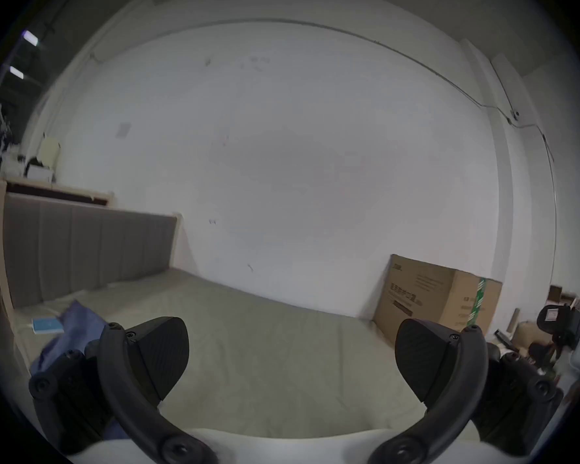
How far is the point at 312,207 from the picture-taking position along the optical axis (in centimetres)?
119.4

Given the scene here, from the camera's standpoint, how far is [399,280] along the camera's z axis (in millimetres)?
1012

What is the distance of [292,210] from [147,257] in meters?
0.949

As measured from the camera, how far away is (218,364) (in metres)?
0.462

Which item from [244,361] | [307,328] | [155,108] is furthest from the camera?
[155,108]

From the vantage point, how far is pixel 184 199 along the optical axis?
1195mm

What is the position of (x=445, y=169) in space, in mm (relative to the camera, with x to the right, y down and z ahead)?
(1360, -548, 1187)

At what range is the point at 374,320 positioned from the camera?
3.725 feet

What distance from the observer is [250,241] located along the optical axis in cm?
119.6

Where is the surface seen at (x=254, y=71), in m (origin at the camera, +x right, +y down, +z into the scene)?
(-0.313, -1.378, 1.187)

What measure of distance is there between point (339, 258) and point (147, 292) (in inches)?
44.88

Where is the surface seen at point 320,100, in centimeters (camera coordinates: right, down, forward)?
(22.9, -101.5, 118.8)

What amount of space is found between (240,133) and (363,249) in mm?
1197

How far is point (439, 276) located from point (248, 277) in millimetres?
1110

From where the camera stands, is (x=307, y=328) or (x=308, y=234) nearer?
(x=307, y=328)

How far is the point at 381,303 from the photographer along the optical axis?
114.1cm

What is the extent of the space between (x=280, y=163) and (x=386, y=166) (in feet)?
2.512

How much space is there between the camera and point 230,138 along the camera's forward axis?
1.193 meters

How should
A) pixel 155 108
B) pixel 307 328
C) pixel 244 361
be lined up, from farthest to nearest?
pixel 155 108
pixel 307 328
pixel 244 361

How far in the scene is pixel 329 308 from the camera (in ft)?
3.904

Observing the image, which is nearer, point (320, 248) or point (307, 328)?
point (307, 328)

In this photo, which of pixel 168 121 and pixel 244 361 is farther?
pixel 168 121

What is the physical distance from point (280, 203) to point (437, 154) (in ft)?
4.688
